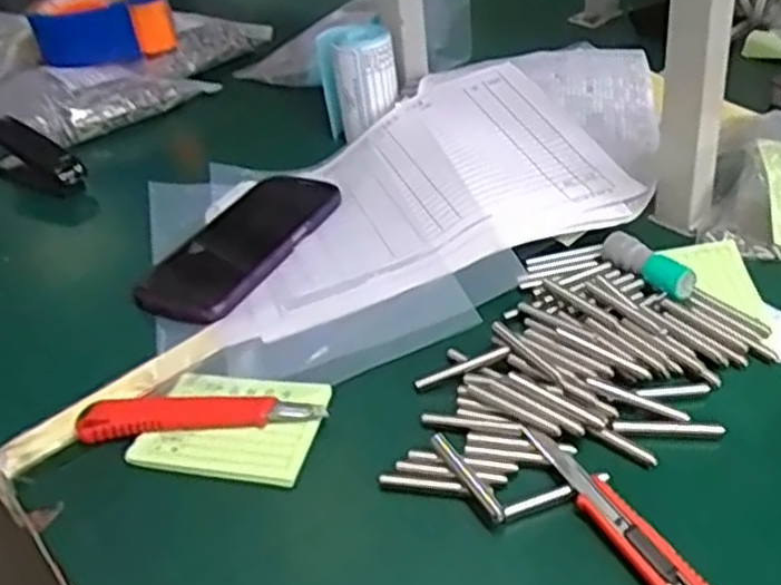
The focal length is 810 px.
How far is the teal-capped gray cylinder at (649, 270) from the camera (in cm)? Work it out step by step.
Edges: (604, 241), (693, 291)
Actual size parallel to the image plane ≈ 6.8 cm
Size in pixels = √((693 − 604)² + (291 − 241)²) = 102 px
Distance from the camera = focal length × actual size / size in pixels = 810 × 6.8 / 102 = 54.0 cm
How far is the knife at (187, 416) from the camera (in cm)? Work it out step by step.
Edges: (75, 433), (324, 406)
Actual size parallel to the image plane ≈ 14.3 cm
Size in pixels = √((324 − 75)² + (433 − 406)²) = 250 px
Distance from the camera = focal length × actual size / size in pixels = 810 × 14.3 / 250 = 46.3 cm
